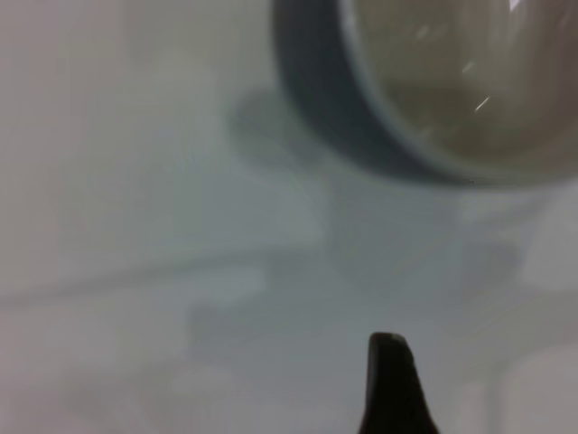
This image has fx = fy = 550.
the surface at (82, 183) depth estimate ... 0.199m
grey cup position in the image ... (316, 100)
